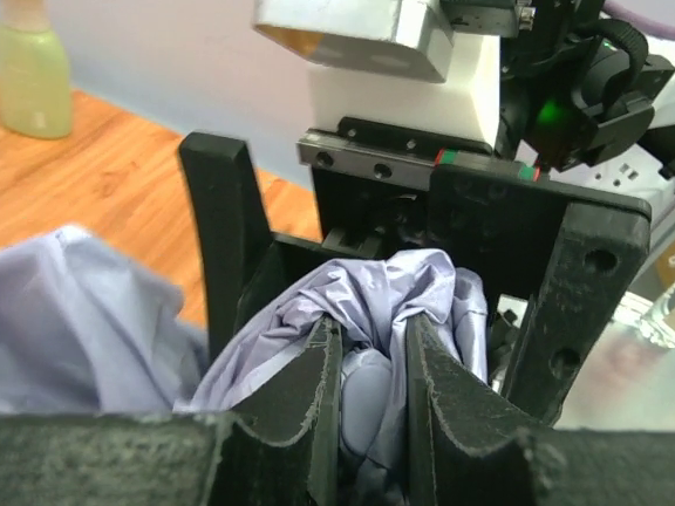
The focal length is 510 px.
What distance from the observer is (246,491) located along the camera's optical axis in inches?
1.68

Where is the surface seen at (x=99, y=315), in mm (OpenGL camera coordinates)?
(-84, -22, -186)

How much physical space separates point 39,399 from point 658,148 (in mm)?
463

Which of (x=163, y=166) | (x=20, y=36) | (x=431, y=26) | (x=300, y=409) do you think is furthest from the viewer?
(x=163, y=166)

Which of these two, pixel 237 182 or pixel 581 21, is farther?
pixel 581 21

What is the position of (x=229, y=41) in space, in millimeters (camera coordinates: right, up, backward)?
(-153, 303, -744)

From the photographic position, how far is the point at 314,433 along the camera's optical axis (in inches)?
2.61

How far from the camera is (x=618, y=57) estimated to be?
8.44 inches

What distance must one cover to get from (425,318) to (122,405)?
113mm

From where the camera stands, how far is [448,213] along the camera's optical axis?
0.152 metres

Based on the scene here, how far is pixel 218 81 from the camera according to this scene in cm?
78.9

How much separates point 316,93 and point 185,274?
0.476 m

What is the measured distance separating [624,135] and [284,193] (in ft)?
1.863

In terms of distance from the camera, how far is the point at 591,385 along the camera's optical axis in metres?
0.649

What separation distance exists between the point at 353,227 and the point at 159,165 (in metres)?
0.597

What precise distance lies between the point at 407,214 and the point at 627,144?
5.64 inches

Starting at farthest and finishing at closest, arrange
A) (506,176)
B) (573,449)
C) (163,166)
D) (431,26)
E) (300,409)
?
(163,166)
(506,176)
(431,26)
(300,409)
(573,449)

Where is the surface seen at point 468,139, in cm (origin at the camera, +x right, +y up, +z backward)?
(3.9, 3.4, -14.8)

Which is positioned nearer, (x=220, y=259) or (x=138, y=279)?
(x=220, y=259)

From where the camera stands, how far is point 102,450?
0.034m

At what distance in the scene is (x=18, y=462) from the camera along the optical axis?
0.110 ft

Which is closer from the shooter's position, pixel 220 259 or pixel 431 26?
pixel 431 26

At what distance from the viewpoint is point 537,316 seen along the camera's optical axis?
13.7 centimetres
